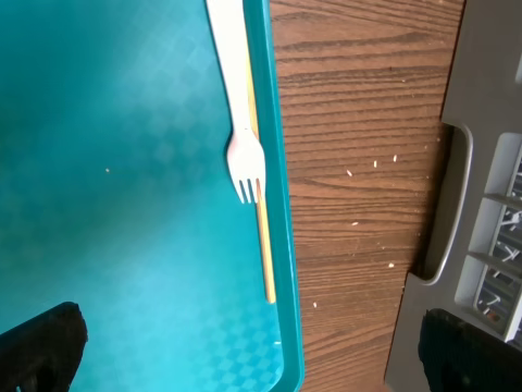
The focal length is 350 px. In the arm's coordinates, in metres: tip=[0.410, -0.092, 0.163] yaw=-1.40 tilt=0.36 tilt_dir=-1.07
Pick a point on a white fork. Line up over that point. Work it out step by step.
White fork: at (226, 17)
Spot straight below the gripper: (172, 168)
Gap right in the image ≈ 0.038 m
Gap up in the image ≈ 0.094 m
Image right, in the arm's axes = (cos(yaw), sin(yaw)) = (cos(-1.40), sin(-1.40)) = (0.170, -0.985)
Image up, in the arm's axes = (-sin(yaw), cos(yaw)) = (0.985, 0.170)
Move = gap right × image right + gap up × image up = 0.038 × (0.170, -0.985) + 0.094 × (0.985, 0.170) = (0.099, -0.021) m
Target = tip + move = (0.410, -0.092) + (0.099, -0.021) = (0.509, -0.113) m
Distance to move = √(0.099² + (-0.021)²) = 0.101 m
Lined up before the move (within 0.02 m)? 0.101 ≥ 0.02, so no
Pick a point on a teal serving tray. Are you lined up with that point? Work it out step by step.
Teal serving tray: at (72, 203)
Spot straight below the gripper: (172, 168)
Gap right in the image ≈ -0.065 m
Gap up in the image ≈ -0.018 m
Image right, in the arm's axes = (cos(yaw), sin(yaw)) = (cos(-1.40), sin(-1.40)) = (0.170, -0.985)
Image up, in the arm's axes = (-sin(yaw), cos(yaw)) = (0.985, 0.170)
Move = gap right × image right + gap up × image up = -0.065 × (0.170, -0.985) + (-0.018) × (0.985, 0.170) = (-0.029, 0.061) m
Target = tip + move = (0.410, -0.092) + (-0.029, 0.061) = (0.381, -0.031) m
Distance to move = √((-0.029)² + 0.061²) = 0.068 m
Lined up (within 0.02 m)? 0.068 ≥ 0.02, so no
